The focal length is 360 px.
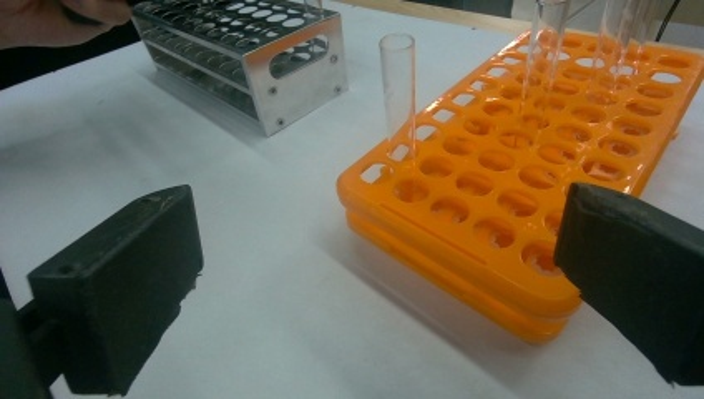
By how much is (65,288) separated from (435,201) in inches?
5.82

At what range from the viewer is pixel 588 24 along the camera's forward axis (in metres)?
2.017

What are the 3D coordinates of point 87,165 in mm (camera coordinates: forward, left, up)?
(316, 233, 30)

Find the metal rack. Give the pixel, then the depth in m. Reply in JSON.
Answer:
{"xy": [249, 57], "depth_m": 0.270}

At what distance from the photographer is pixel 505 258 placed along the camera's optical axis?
0.482ft

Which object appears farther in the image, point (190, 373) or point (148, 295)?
point (190, 373)

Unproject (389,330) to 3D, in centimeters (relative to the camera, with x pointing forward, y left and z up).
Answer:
(18.2, -1.9, -6.6)

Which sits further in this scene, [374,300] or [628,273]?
[374,300]

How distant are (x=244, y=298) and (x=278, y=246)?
38mm

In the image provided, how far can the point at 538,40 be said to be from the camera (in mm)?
178

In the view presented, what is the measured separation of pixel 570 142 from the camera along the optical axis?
0.641 ft

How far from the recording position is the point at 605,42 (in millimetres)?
203

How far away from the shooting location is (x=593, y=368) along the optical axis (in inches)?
6.27

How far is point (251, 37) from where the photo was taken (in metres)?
0.288

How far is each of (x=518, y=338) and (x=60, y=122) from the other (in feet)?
1.522

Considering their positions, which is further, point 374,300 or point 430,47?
point 430,47

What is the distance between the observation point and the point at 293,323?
190 millimetres

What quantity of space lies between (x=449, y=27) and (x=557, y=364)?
0.405 metres
